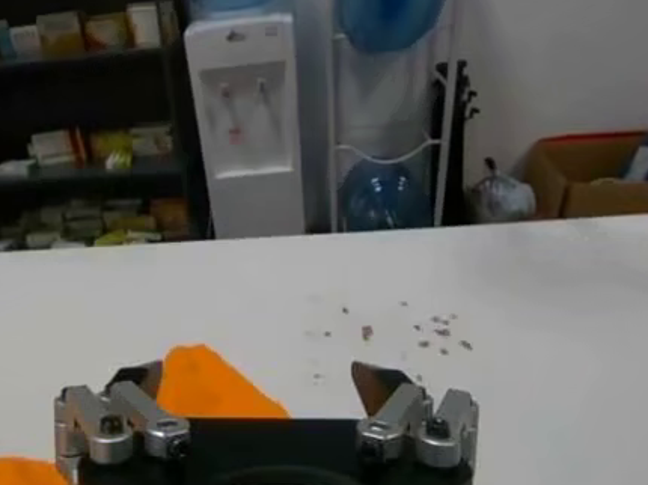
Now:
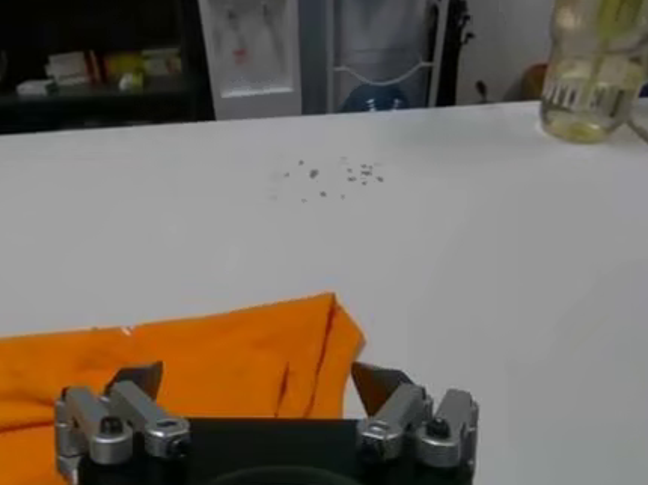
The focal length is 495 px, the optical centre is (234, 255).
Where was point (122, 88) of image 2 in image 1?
[109, 168]
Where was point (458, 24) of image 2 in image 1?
[463, 100]
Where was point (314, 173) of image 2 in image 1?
[369, 333]
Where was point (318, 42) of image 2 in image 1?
[316, 119]
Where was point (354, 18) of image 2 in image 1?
[353, 94]
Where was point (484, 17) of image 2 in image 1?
[487, 92]
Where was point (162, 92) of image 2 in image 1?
[151, 173]
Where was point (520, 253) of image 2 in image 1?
out of view
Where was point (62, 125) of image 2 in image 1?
[45, 205]
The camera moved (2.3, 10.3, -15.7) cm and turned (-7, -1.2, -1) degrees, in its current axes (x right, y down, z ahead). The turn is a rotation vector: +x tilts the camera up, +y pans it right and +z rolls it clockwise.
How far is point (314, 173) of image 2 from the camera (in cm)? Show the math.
Match in image 1: (369, 333)
Lens distortion: small
Without the rotation = (369, 333) rotated by (7, 1.2, 1) degrees = (378, 275)
Shift in y = 275 - 173 = 102 px
Pixels from centre = 275 - 255 = 20 px
Depth = (focal length * move down - pixels from centre * move ahead) / shift = (495 * 10.3 - 20 * (-15.7)) / 102 = (5098.5 - (-314)) / 102 = 5412.5 / 102 = 53.1 cm
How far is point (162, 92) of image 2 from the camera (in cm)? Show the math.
Match in image 1: (151, 173)
Lens distortion: small
Without the rotation = (151, 173) rotated by (7, 1.2, 1) degrees = (161, 108)
Shift in y = 108 - 92 = 16 px
Pixels from centre = 108 - 255 = -147 px
Depth = (focal length * move down - pixels from centre * move ahead) / shift = (495 * 10.3 - (-147) * (-15.7)) / 16 = (5098.5 - 2307.9) / 16 = 2790.6 / 16 = 174.4 cm
